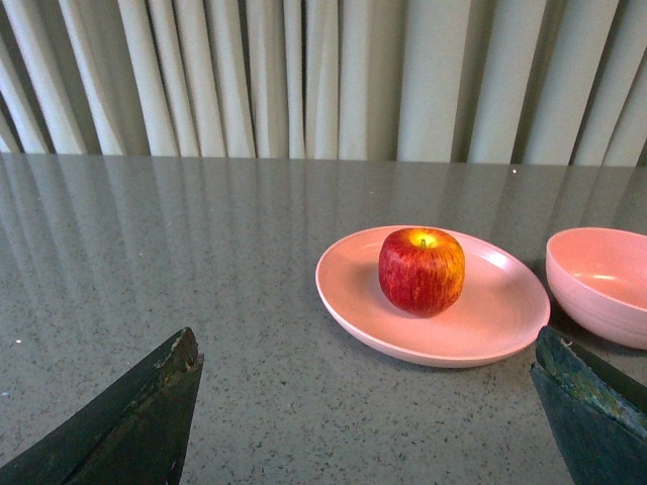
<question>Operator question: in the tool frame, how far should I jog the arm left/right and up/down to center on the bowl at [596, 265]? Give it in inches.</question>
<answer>The sideways and vertical offset from the gripper's axis to the bowl at [596, 265] is 9.8 in to the right and 5.2 in down.</answer>
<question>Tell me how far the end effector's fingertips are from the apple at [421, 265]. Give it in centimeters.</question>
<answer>Approximately 21.0 cm.</answer>
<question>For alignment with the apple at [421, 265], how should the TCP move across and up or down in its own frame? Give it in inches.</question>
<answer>To line the gripper up with the apple at [421, 265] in its own frame, it should move 2.5 in to the right and 3.6 in down.</answer>
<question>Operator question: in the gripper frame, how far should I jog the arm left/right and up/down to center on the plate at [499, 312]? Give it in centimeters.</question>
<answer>Move the gripper 14.2 cm to the right and 15.0 cm down.</answer>
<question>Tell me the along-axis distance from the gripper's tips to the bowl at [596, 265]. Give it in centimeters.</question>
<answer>24.1 cm forward.</answer>
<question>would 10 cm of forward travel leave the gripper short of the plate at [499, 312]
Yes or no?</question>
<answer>Yes.</answer>
